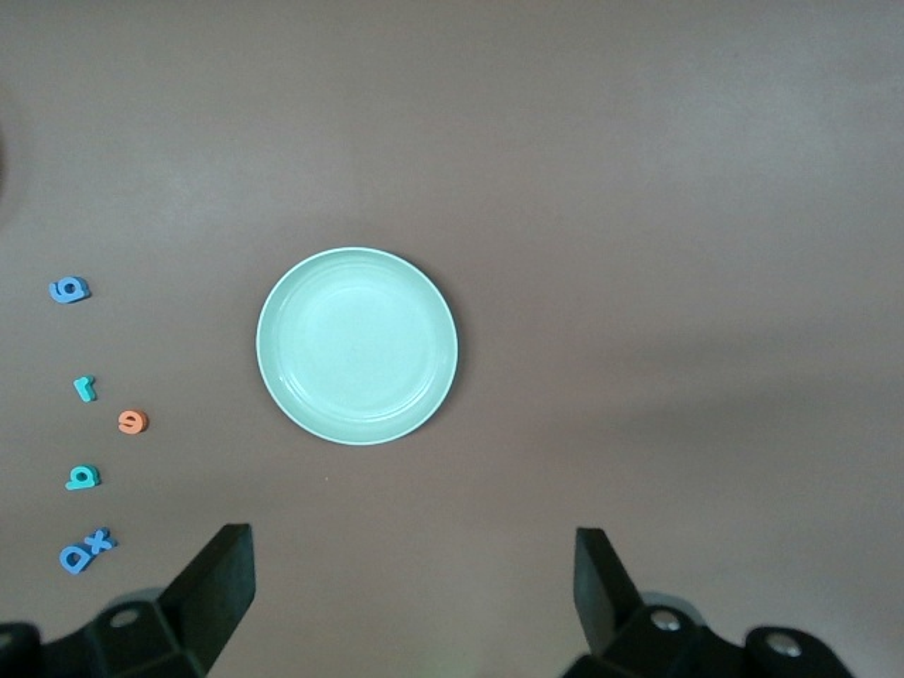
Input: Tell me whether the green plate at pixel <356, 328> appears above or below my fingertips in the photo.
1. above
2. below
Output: 1
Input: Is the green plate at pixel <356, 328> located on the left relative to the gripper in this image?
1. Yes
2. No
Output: 1
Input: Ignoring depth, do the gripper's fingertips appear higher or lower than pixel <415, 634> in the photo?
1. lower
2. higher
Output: 2
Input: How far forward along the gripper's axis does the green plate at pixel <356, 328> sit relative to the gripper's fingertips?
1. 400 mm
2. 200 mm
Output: 1
